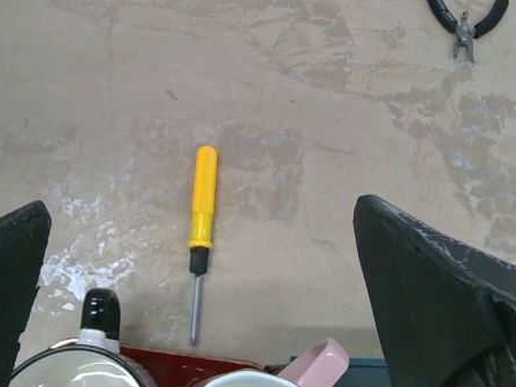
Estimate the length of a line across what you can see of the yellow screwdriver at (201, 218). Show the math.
Actual span ≈ 14.5 cm
Edges: (193, 345), (207, 146)
Span in the image = sqrt((207 - 193)^2 + (345 - 146)^2) = 199 px
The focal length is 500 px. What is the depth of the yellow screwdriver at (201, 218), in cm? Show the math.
Distance from the camera = focal length * actual span / span in the image = 500 * 14.5 / 199 = 36.4 cm
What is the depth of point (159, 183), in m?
0.396
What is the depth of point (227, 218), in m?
0.388
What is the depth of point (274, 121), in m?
0.426
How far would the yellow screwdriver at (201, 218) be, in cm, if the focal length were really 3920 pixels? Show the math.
Distance from the camera = focal length * actual span / span in the image = 3920 * 14.5 / 199 = 285.6 cm
